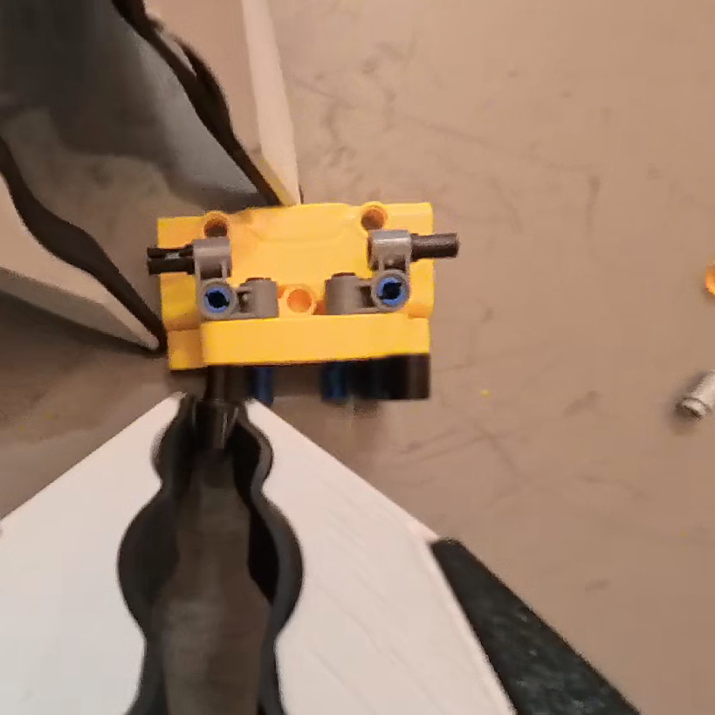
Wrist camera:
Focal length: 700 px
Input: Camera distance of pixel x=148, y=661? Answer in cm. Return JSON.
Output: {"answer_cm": 7.0}
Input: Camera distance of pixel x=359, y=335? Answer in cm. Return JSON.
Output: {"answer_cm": 13.6}
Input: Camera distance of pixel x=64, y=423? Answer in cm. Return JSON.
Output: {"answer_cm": 14.7}
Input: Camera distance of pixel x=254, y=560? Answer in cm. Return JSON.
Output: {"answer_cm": 11.2}
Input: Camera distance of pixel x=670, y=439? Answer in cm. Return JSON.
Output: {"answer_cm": 16.9}
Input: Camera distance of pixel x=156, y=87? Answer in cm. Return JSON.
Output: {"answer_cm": 15.6}
